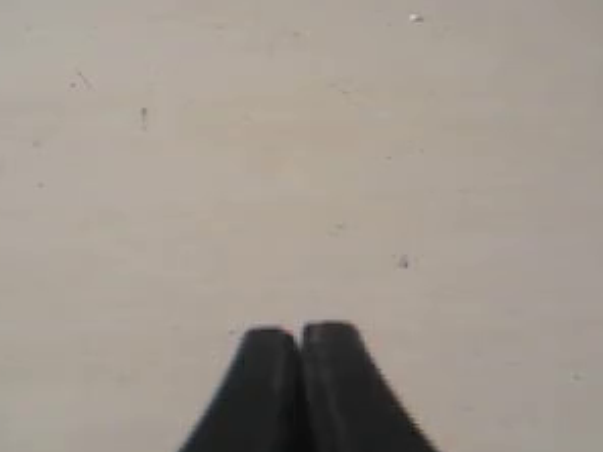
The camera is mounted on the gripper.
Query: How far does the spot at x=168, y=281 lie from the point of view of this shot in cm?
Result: 41.8 centimetres.
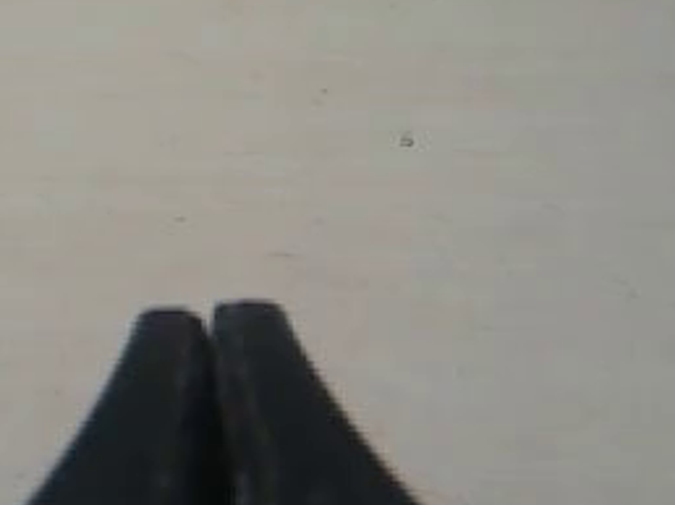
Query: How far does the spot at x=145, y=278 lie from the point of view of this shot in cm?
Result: 36.7 centimetres.
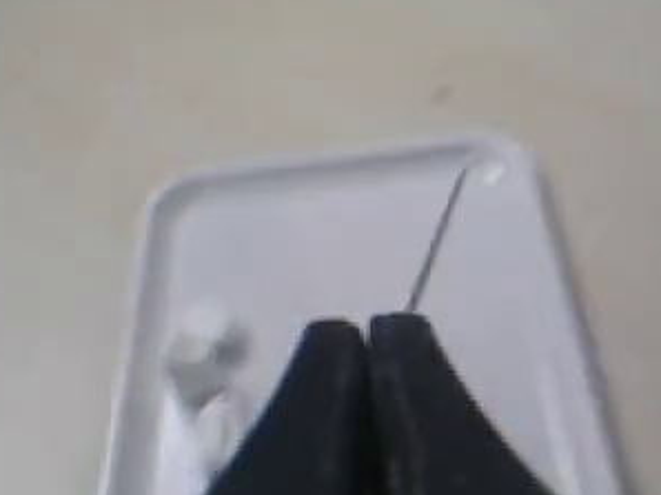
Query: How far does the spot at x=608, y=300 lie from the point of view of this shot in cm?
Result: 48.2 centimetres.
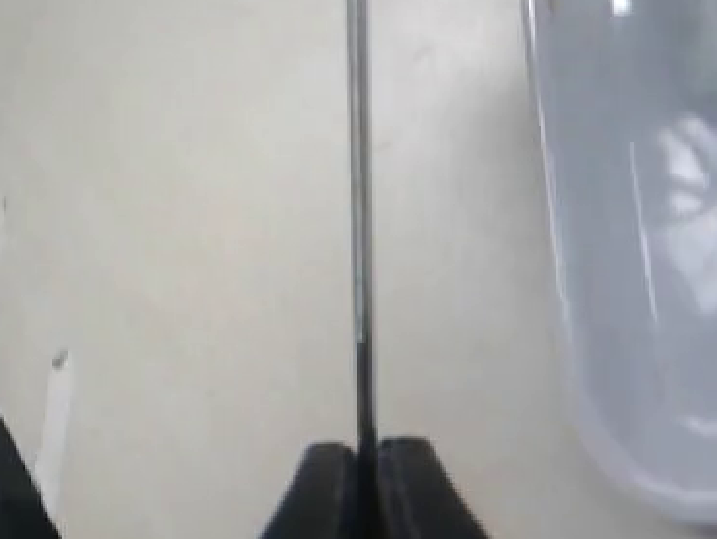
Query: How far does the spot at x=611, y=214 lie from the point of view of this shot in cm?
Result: 22.8 centimetres.
